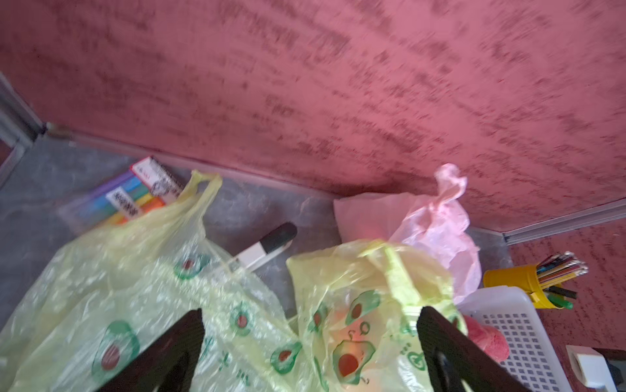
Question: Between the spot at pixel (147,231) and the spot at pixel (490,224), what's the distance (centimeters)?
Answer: 85

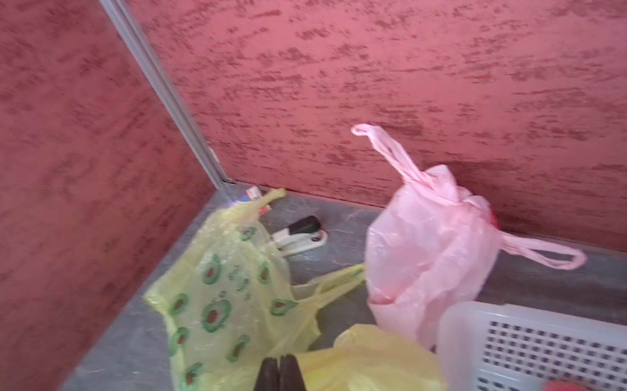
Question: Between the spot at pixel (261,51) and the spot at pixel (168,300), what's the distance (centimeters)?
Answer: 51

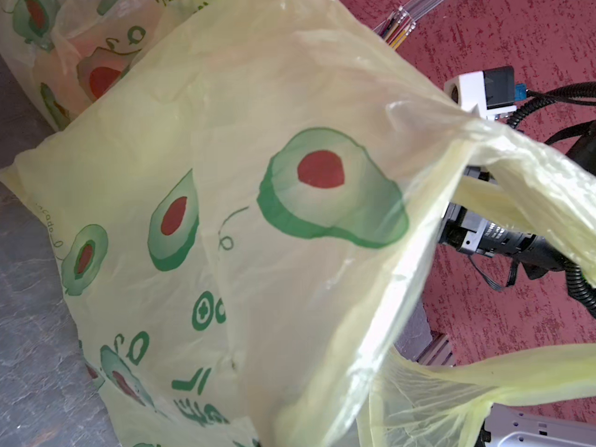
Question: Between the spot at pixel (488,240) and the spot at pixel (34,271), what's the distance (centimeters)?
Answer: 38

